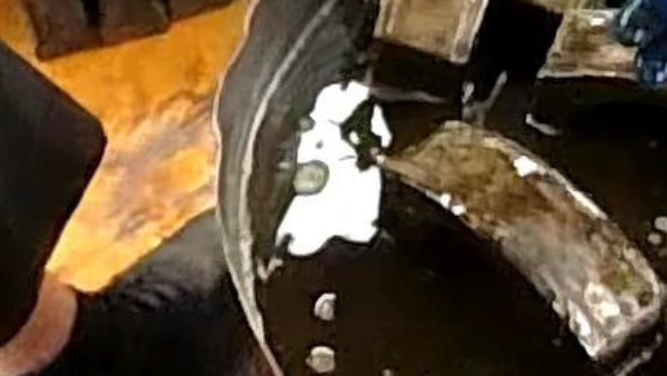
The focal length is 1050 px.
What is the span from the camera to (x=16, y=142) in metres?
0.752

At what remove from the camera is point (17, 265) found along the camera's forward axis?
2.468ft

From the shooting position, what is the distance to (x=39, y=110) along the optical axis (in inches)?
30.83

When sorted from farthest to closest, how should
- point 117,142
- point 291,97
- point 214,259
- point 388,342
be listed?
1. point 117,142
2. point 214,259
3. point 291,97
4. point 388,342

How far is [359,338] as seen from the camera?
570 mm

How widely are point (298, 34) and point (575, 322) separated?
11.17 inches

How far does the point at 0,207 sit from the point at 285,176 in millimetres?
203

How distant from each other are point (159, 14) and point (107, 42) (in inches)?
2.71

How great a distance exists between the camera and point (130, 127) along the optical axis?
1.177 meters

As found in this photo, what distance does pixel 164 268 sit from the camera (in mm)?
933

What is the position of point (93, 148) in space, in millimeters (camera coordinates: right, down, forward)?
(-184, -31, 838)

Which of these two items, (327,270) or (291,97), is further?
(291,97)

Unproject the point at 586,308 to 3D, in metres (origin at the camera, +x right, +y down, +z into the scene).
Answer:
(0.123, 0.059, 0.506)

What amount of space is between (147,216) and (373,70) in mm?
477

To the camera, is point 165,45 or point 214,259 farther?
point 165,45

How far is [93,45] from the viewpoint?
1236 millimetres

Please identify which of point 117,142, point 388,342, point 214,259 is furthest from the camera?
point 117,142

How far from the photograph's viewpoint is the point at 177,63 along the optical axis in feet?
4.021

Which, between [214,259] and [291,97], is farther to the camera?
[214,259]

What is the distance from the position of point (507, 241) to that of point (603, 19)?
18.6 cm

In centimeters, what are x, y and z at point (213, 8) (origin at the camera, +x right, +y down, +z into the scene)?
(-14.3, -21.6, 127.2)

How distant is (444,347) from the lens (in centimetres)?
56.4

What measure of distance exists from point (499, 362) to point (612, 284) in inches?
3.12
